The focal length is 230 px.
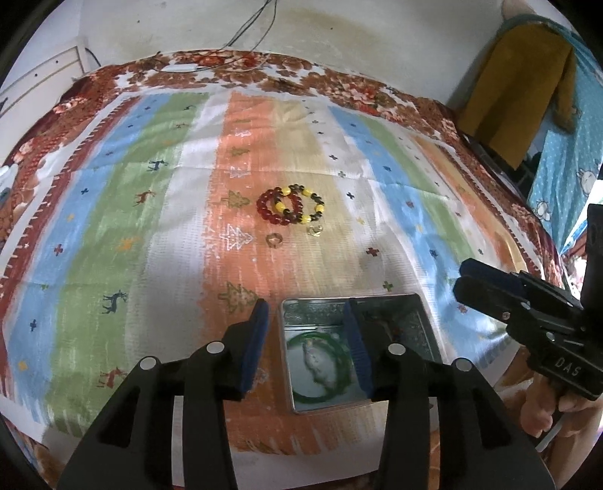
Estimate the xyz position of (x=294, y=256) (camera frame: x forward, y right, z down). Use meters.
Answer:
(0.290, -0.014, 0.009)

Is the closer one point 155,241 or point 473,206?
point 155,241

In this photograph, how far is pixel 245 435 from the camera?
14.9 cm

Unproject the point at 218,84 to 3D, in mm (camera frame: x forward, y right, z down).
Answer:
(585, -290, -542)

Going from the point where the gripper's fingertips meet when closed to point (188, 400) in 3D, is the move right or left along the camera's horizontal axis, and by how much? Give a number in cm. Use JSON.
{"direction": "left", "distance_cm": 3.3}

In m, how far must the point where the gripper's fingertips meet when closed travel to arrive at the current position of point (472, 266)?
0.124

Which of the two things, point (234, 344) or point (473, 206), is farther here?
point (473, 206)

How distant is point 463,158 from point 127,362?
1264 millimetres

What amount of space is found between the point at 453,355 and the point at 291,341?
8.88 inches

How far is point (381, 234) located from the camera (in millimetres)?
359

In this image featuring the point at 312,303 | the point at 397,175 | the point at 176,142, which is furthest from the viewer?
the point at 397,175

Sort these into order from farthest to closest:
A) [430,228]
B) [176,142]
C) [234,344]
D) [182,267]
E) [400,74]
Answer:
[400,74], [430,228], [176,142], [182,267], [234,344]

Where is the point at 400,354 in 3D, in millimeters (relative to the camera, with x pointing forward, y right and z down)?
(72, 34, 38)

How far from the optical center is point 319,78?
30.34 inches

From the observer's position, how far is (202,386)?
0.182ft

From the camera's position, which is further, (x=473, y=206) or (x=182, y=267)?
(x=473, y=206)

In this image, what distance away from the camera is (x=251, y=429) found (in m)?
0.155

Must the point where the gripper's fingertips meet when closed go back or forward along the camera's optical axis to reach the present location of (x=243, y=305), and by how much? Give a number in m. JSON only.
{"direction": "forward", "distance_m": 0.101}

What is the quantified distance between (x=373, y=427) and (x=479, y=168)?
115.8cm

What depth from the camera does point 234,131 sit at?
42.8 centimetres

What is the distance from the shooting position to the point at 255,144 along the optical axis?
1.369ft

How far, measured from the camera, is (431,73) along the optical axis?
867 mm

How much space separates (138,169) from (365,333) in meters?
0.404

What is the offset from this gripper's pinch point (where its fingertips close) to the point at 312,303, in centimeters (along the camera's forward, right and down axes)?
(5.8, 0.6, 1.0)

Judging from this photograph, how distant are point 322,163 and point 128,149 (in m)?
0.391

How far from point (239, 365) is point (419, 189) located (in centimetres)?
55.2

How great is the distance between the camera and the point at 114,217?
237mm
